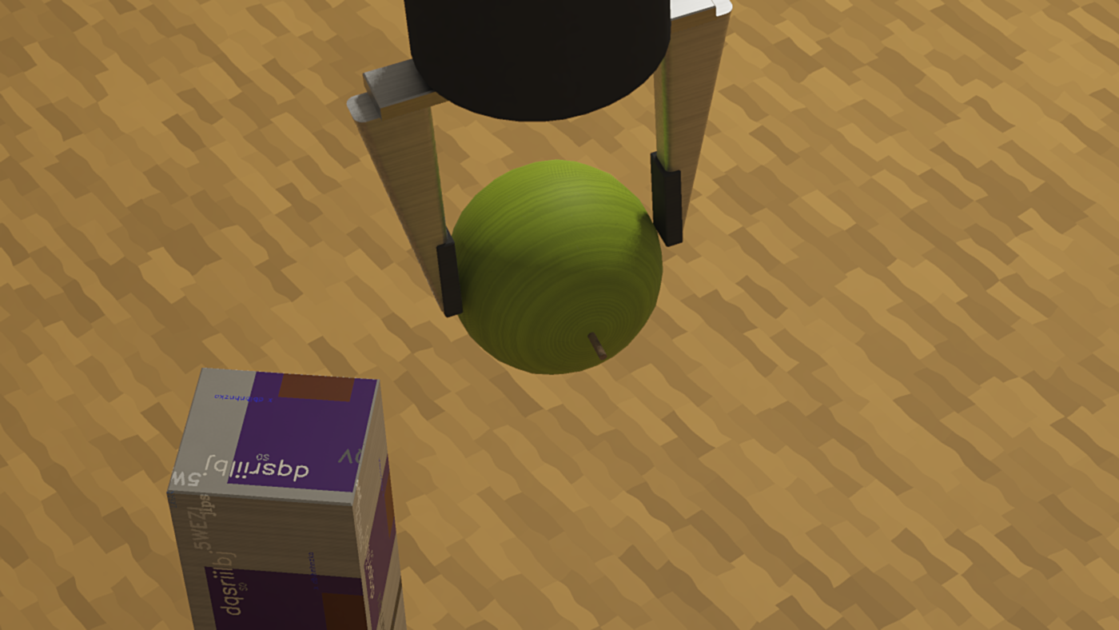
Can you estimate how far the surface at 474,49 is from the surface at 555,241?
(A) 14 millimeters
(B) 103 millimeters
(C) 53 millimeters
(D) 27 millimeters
(B)

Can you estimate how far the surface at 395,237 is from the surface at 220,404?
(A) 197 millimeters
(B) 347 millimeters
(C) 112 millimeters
(B)

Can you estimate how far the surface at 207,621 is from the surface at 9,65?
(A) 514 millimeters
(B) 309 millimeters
(A)

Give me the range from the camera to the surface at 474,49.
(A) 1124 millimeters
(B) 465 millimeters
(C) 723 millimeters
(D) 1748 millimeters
(C)

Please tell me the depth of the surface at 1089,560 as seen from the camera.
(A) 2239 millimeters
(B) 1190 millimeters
(B)

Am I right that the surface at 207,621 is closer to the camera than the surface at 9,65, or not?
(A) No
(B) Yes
(B)

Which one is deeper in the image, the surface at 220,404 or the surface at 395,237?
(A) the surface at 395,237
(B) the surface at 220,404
(A)

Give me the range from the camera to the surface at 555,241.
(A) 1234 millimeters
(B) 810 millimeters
(B)

